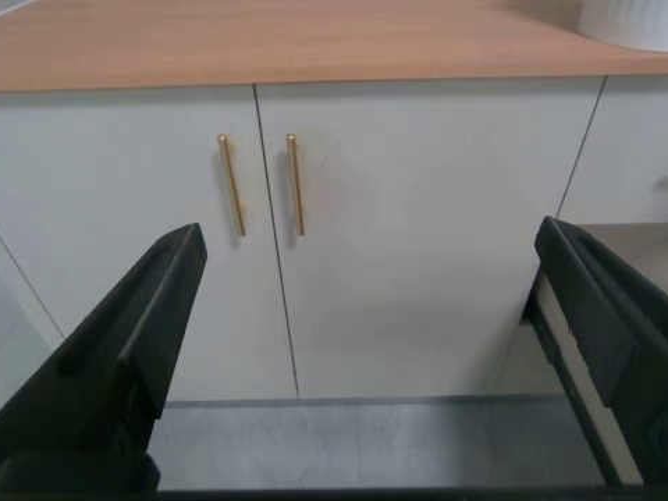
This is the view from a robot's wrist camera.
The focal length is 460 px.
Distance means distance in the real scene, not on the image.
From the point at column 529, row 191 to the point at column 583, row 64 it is 17.2 centimeters.
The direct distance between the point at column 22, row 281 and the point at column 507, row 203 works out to 73.2 centimeters.
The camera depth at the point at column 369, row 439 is 98.1 centimeters.
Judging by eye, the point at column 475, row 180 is 59.7 centimeters from the camera.
